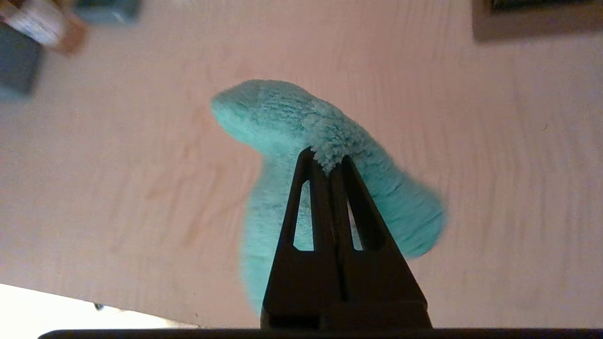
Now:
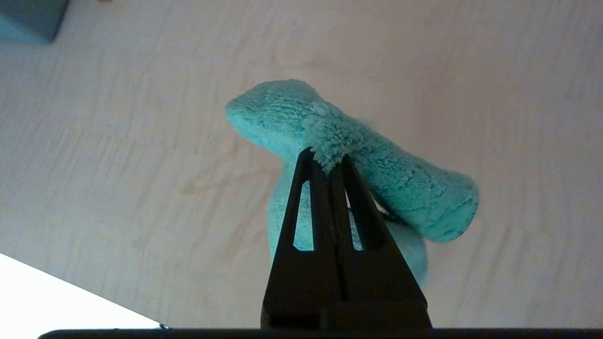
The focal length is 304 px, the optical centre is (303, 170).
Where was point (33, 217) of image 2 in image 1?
[23, 245]
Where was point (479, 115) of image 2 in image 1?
[370, 90]
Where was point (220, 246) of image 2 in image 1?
[182, 235]
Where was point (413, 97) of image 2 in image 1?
[318, 85]
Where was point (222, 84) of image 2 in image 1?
[170, 103]
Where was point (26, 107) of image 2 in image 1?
[9, 153]
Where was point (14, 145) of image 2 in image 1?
[2, 187]
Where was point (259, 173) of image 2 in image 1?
[207, 169]
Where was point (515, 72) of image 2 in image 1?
[391, 52]
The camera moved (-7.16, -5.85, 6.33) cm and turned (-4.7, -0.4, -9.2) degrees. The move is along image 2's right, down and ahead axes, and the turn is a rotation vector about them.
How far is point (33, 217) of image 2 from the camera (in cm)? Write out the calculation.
Match in image 1: (23, 245)
Lens distortion: small
Without the rotation = (23, 245) rotated by (4.7, 0.4, 9.2) degrees = (24, 174)
Disparity in y = 174 - 217 = -43 px
Pixels from centre = 174 - 170 = 4 px
Depth = (focal length × move down - pixels from centre × move ahead) / disparity = (304 × (-5.85) - 4 × 6.33) / (-43) = (-1778.4 - 25.32) / (-43) = -1803.72 / (-43) = 41.9 cm
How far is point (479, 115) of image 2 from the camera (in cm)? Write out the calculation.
Match in image 1: (370, 90)
Lens distortion: small
Without the rotation = (370, 90) rotated by (4.7, 0.4, 9.2) degrees = (388, 75)
Disparity in x = 388 - 479 = -91 px
Pixels from centre = 388 - 303 = 85 px
Depth = (focal length × move right - pixels from centre × move ahead) / disparity = (304 × (-7.16) - 85 × 6.33) / (-91) = (-2176.64 - 538.05) / (-91) = -2714.69 / (-91) = 29.8 cm
